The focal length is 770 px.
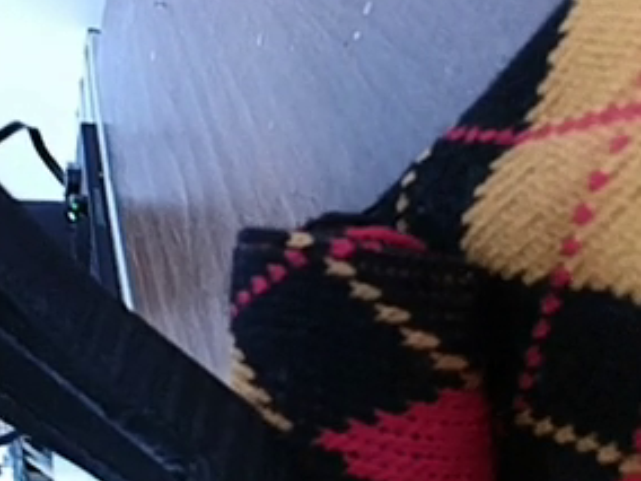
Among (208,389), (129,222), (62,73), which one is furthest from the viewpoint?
(62,73)

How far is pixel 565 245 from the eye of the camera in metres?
0.071

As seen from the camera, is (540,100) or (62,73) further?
(62,73)

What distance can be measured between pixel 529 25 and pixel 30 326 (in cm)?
6.9

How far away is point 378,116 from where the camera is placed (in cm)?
12.5

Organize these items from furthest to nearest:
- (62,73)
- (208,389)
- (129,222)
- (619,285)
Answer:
(62,73)
(129,222)
(208,389)
(619,285)

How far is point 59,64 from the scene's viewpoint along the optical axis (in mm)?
588

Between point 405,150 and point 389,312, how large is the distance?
1.74 inches

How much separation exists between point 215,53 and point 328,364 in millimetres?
160

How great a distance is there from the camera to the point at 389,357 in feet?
0.254

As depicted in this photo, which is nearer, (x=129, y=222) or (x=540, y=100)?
(x=540, y=100)

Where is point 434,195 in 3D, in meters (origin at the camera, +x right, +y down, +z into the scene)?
(0.013, -0.005, 0.089)

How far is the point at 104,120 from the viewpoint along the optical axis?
45.2 cm

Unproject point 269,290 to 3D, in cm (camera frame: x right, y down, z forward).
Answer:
(-0.6, 0.5, 8.4)

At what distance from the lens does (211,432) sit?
0.272 feet

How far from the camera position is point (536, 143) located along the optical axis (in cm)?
7.5

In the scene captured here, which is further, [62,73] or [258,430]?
[62,73]

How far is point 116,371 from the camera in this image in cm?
8.2

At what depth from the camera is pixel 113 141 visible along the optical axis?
1.360ft

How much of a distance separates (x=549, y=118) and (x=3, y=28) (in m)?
0.573

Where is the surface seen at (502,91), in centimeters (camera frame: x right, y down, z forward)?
(2.0, -1.6, 8.1)

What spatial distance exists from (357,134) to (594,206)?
68mm

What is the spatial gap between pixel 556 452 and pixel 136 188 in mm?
291
